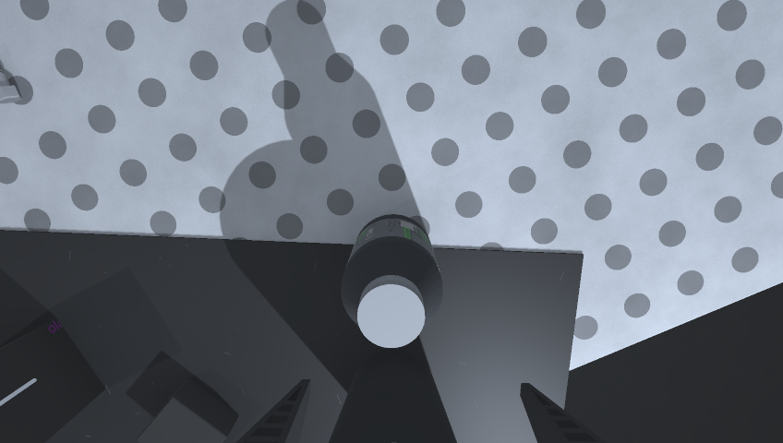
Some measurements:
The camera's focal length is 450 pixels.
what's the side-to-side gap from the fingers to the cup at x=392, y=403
0.6 cm left.
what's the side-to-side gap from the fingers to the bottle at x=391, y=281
0.7 cm left.
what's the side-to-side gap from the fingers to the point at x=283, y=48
7.4 cm left.
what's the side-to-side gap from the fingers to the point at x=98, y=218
20.5 cm left.
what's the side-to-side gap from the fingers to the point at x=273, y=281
8.8 cm left.
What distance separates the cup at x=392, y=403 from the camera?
24.1 cm.
